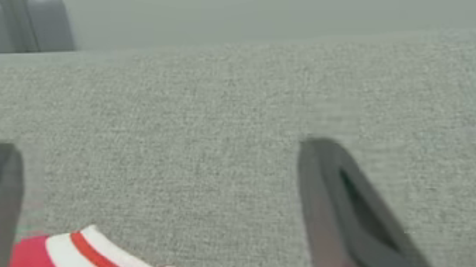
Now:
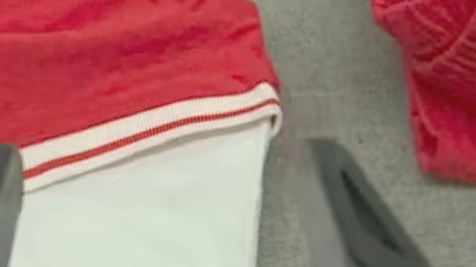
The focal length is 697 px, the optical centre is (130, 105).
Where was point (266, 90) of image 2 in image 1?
out of view
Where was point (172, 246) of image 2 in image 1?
out of view
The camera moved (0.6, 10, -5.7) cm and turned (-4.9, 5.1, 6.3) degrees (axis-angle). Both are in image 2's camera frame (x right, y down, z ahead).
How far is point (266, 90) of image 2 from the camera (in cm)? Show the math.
Match in image 1: out of view, so can't triangulate
Depth ≈ 22.1 cm
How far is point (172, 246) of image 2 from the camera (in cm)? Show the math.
Match in image 1: out of view, so can't triangulate
Depth ≈ 20.4 cm
